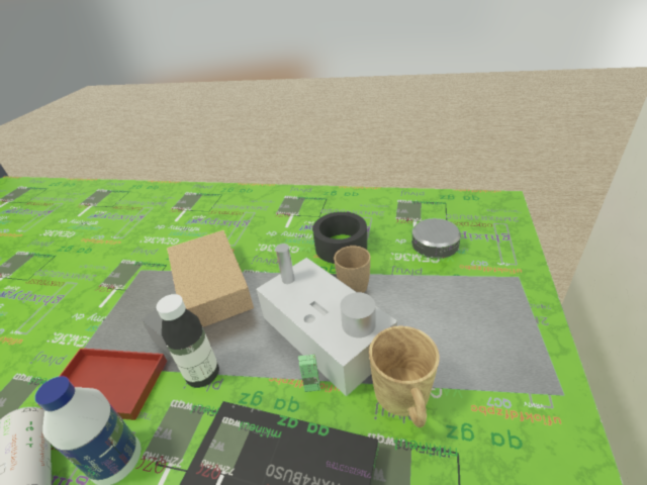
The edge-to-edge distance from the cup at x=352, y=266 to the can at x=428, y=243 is 11 cm.
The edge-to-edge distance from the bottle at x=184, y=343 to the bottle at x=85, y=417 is 8 cm.
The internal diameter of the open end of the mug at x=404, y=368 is 7 cm.
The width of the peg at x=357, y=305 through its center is 4 cm.
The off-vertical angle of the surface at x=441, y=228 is 90°.
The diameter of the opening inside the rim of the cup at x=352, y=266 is 5 cm.
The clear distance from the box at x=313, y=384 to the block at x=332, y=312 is 1 cm.
